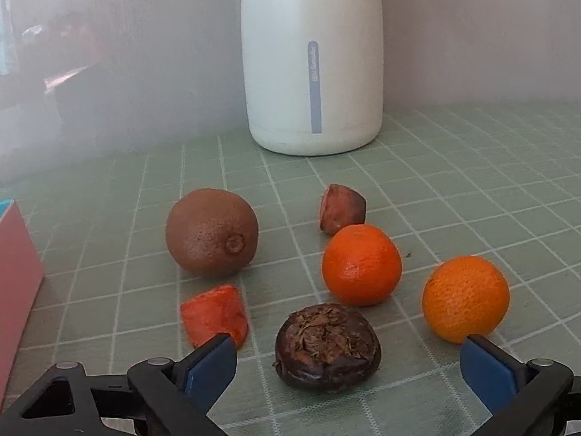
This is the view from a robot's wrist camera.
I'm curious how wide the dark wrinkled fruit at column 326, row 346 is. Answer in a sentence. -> The dark wrinkled fruit at column 326, row 346 is approximately 4.1 cm in width.
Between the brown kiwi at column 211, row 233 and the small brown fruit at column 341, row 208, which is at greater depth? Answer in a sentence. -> Comparing the brown kiwi at column 211, row 233 with the small brown fruit at column 341, row 208, the object at greater depth is the small brown fruit.
